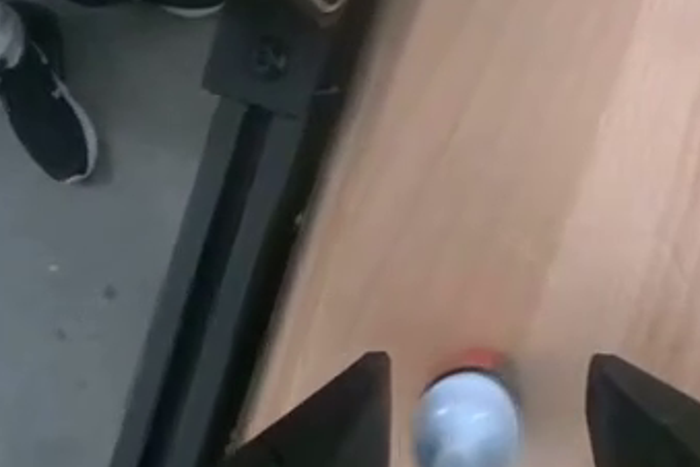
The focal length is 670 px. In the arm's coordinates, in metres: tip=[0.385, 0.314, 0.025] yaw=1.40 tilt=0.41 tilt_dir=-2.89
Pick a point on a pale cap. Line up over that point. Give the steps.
Pale cap: pixel (465, 428)
Going straight down, the gripper lands at: (498, 400)
Offset right in the picture ≈ -0.005 m
Offset up in the picture ≈ -0.003 m
Picture right, in the arm's axes = (cos(yaw), sin(yaw)) = (cos(1.40), sin(1.40)) = (0.170, 0.985)
Picture up, in the arm's axes = (-sin(yaw), cos(yaw)) = (-0.985, 0.170)
Move = offset right * picture right + offset up * picture up = -0.005 * (0.170, 0.985) + (-0.003) * (-0.985, 0.170) = (0.002, -0.005) m
New position = tip + move = (0.385, 0.314) + (0.002, -0.005) = (0.387, 0.309) m
Distance to move = sqrt(0.002^2 + (-0.005)^2) = 0.005 m
Lined up already (within 0.02 m)? 0.005 < 0.02, so yes
